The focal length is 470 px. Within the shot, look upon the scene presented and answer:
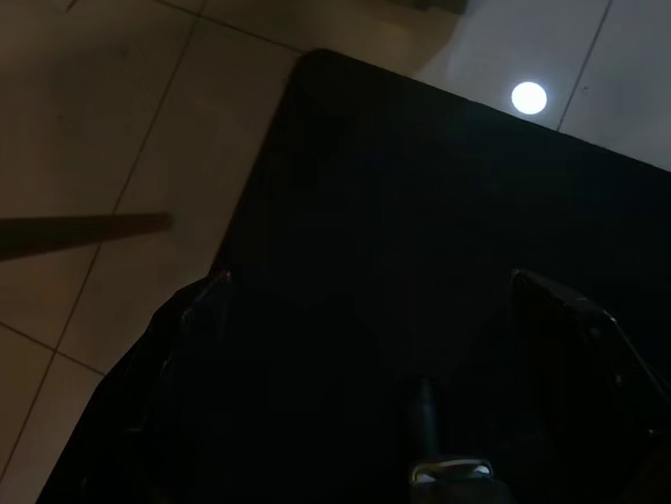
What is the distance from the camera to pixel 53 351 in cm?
69.7

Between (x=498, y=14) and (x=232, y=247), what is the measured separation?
483 mm

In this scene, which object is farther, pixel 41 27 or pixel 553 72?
pixel 41 27

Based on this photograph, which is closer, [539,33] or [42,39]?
[539,33]

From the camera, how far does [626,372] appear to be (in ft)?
0.233

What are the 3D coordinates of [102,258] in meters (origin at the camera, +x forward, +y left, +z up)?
(0.703, 0.343, -0.010)

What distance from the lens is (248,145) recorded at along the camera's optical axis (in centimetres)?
67.6

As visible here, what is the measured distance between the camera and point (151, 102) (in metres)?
0.729

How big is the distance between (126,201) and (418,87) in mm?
456

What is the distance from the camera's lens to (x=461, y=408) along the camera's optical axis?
1.954 feet

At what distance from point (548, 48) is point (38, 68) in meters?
0.795

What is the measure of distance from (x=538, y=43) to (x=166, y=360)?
68.7 cm

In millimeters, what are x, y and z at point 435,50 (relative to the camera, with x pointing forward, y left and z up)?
(637, -136, 276)

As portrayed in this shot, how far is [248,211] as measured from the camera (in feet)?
2.176

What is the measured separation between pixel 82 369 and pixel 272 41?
21.67 inches

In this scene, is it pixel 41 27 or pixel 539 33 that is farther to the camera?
pixel 41 27

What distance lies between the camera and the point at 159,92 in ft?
2.386

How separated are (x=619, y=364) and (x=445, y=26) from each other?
0.660 meters

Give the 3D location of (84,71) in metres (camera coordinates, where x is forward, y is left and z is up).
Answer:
(0.768, 0.408, 0.294)

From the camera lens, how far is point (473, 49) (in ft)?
2.062

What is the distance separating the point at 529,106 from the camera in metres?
0.616
